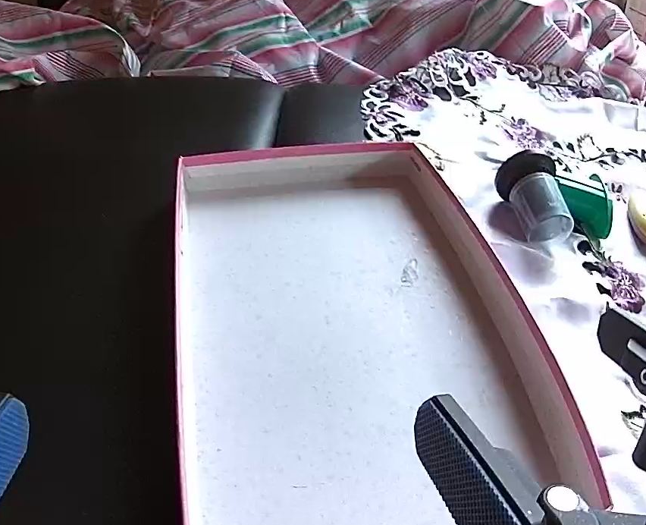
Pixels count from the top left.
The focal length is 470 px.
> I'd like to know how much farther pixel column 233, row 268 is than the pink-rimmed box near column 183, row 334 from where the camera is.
6.4cm.
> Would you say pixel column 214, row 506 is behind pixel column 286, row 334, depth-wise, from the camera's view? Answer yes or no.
No.
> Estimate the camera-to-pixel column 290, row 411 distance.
22.6cm.
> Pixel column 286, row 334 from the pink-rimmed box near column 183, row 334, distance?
6.0cm.
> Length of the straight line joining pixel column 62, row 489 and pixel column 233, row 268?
16.8cm.
